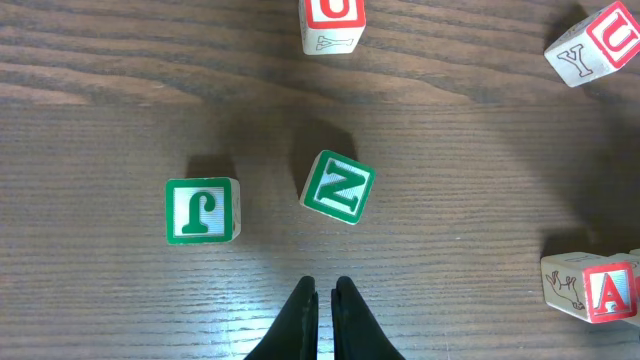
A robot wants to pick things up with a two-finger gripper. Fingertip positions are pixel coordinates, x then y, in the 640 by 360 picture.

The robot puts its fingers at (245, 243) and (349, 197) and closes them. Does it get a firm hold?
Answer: No

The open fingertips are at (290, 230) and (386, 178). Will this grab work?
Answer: Yes

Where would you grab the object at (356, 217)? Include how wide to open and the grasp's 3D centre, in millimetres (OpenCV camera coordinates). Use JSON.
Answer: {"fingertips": [[288, 170], [375, 205]], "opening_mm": 52, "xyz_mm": [6, 4, 180]}

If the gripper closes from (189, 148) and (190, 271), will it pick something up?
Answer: Yes

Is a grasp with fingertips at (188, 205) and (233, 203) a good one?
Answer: No

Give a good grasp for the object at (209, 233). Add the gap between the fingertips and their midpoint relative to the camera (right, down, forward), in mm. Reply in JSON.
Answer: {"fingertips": [[160, 210], [261, 207]], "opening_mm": 52, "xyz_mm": [-59, 15, 172]}

